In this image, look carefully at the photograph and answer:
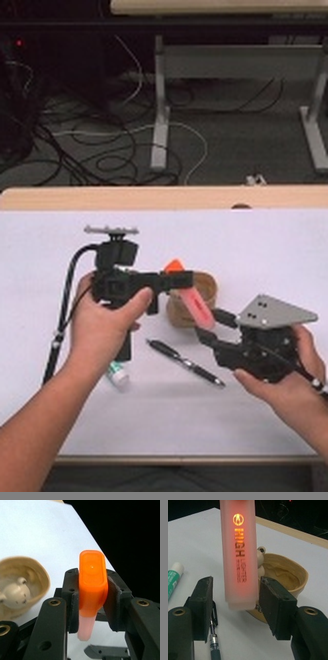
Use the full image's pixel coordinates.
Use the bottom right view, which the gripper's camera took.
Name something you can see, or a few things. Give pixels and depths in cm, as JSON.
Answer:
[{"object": "orange highlighter", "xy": [240, 557], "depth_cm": 10.1}, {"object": "tan round cup", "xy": [296, 571], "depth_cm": 21.1}, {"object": "black pen", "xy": [213, 635], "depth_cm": 18.7}]

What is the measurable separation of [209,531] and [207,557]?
136 mm

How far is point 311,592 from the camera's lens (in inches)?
11.04

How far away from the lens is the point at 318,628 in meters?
0.062

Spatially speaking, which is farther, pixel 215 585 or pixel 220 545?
pixel 220 545

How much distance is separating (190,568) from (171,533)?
0.610 feet

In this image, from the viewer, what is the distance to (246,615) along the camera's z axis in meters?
0.228

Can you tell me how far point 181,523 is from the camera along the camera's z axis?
1.472 ft

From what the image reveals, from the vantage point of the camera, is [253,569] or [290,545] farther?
[290,545]

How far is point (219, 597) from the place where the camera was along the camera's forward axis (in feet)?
0.808

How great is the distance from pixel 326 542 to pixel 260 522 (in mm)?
220

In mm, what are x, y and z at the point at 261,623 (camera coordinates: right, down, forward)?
(19, 65, 221)

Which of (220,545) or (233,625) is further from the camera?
(220,545)

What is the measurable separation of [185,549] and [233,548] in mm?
289

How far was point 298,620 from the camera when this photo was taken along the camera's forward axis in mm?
72

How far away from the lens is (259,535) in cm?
42.9

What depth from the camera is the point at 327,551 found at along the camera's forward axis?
0.393 metres

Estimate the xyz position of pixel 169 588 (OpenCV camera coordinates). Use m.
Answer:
(-0.130, 0.015, 0.224)
